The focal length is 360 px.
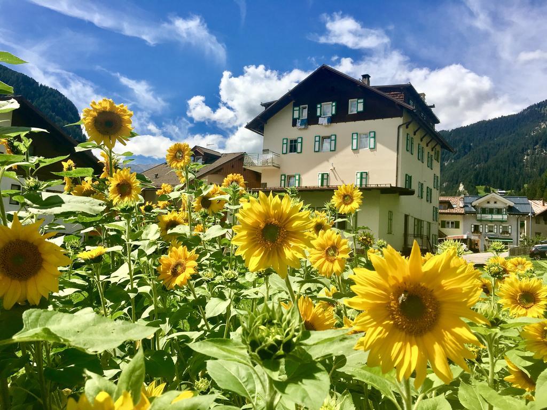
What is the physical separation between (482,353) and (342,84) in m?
22.6

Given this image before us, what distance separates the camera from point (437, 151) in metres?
27.8

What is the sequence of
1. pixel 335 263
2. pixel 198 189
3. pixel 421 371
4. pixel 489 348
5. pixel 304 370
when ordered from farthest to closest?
pixel 198 189
pixel 335 263
pixel 489 348
pixel 421 371
pixel 304 370

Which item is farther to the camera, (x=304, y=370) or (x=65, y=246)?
(x=65, y=246)

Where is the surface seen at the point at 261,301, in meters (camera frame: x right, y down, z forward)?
(-0.07, 0.57, 2.13)

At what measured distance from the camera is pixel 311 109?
23469 millimetres

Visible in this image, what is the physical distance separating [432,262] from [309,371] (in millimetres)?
470

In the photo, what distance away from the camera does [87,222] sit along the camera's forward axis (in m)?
2.10

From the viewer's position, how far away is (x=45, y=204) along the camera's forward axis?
1072mm

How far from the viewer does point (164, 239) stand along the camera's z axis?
3.10 meters

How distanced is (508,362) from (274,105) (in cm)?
2327

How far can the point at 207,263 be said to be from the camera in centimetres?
266

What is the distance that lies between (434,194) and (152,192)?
21.1 metres

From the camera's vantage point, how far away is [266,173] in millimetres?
24156

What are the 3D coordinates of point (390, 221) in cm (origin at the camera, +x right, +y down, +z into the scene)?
(677, 98, 2092)

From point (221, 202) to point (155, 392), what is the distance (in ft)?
9.46

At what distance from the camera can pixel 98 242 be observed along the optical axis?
2863 mm

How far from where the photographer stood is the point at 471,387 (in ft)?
3.71

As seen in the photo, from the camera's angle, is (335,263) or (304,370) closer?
(304,370)

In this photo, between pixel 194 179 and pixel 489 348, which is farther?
pixel 194 179

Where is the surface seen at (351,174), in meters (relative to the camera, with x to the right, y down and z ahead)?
(4.73, -1.87, 21.95)

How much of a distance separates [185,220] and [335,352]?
278 cm

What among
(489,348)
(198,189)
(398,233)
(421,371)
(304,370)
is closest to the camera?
(304,370)
